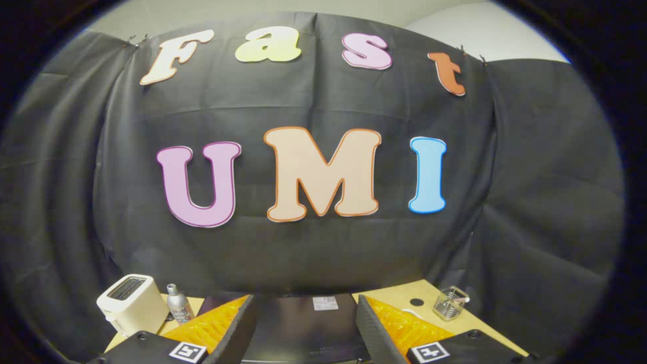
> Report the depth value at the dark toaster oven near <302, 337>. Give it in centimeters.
27.1 centimeters.
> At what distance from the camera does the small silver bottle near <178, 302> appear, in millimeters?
372 millimeters.
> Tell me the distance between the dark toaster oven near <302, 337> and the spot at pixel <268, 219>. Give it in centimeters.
42.8 centimeters.
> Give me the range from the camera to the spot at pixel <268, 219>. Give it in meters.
0.643 meters.
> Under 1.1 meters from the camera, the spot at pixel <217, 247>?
Yes.
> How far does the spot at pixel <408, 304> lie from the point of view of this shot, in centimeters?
60.5 centimeters.
